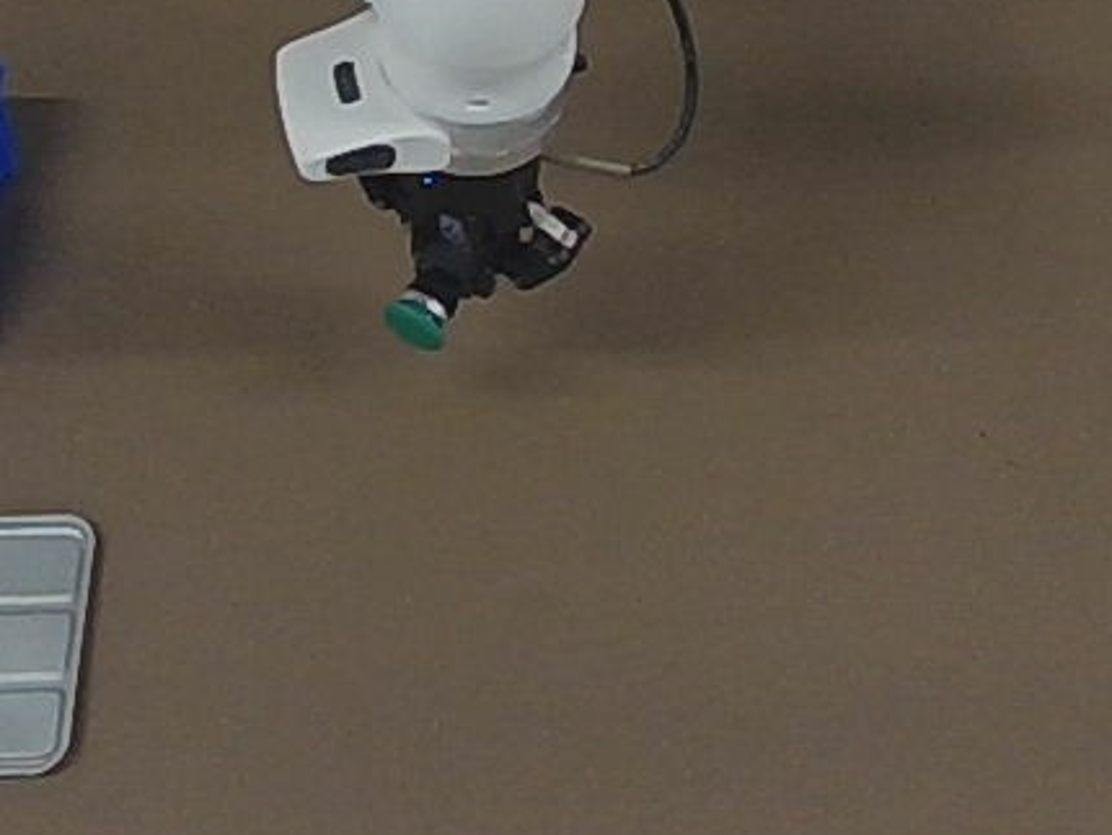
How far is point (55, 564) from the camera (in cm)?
91.2
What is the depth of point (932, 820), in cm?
83.9
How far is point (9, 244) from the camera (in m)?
1.032
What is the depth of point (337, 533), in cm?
92.6
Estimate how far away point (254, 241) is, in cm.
104.7
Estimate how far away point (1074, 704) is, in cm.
87.6
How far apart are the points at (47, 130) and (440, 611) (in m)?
0.438
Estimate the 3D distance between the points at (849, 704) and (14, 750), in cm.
45.2
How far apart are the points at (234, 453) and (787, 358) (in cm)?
34.7
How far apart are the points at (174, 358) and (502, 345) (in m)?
0.205
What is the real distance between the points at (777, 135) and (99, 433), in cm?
49.3
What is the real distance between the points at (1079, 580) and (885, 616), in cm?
11.8
